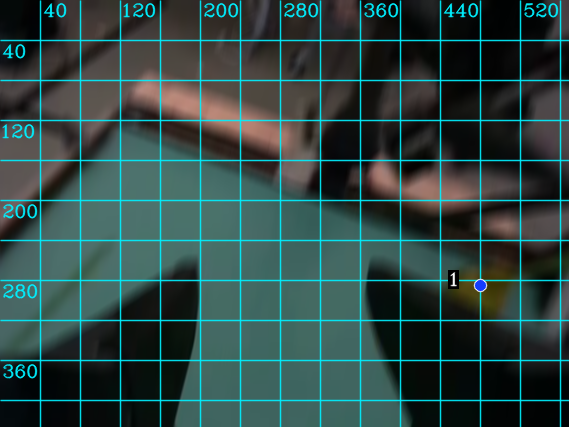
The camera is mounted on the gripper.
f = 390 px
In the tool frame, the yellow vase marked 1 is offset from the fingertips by 26.2 centimetres to the right, 17.7 centimetres down and 30.7 centimetres forward.
